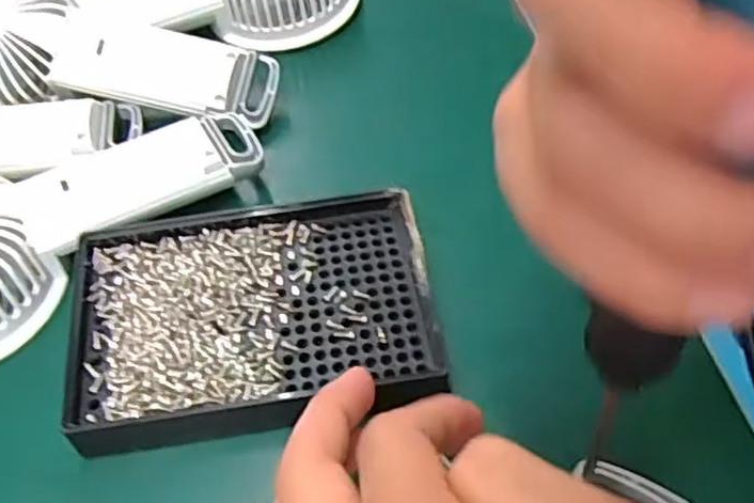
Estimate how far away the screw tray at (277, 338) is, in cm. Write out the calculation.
Endpoints: (66, 362), (435, 306)
Real size ≈ 14.8 cm
Size in the image = √((435 − 66)² + (362 − 306)²) = 373 px
Focal length ≈ 710 px
Depth = focal length × real size / size in the image = 710 × 14.8 / 373 = 28.2 cm
